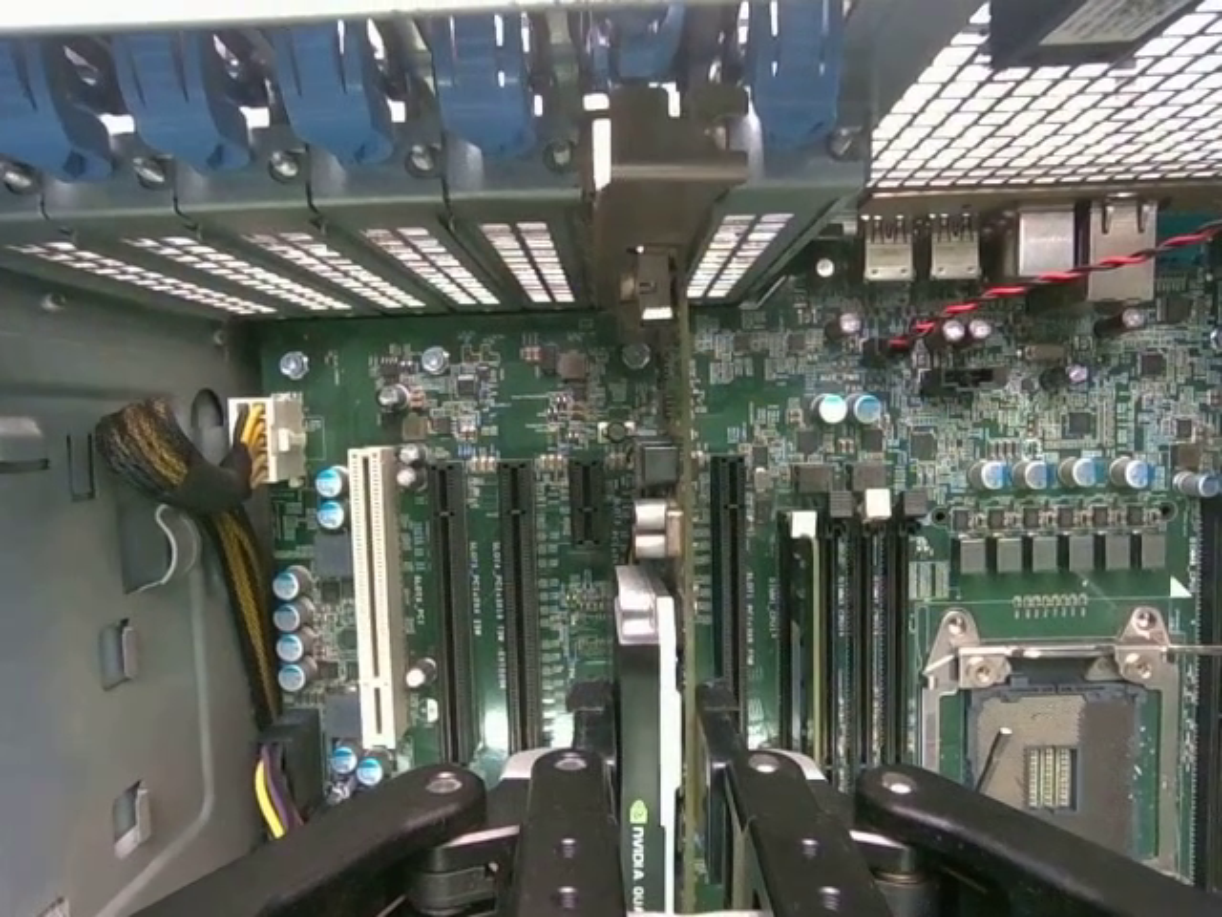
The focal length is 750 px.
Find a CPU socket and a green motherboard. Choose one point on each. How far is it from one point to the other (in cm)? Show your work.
CPU socket: at (1041, 749), depth ≈ 22.1 cm
Green motherboard: at (516, 411), depth ≈ 21.9 cm
Difference in the image plane ≈ 18.5 cm
Depth difference = 22.1 - 21.9 = 0.2 cm
Straight-line distance = √(difference in the image plane² + depth difference²) = √(18.5² + 0.2²) = 18.5 cm
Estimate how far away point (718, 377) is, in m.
0.218
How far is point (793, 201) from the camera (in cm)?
11.7
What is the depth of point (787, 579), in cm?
21.9
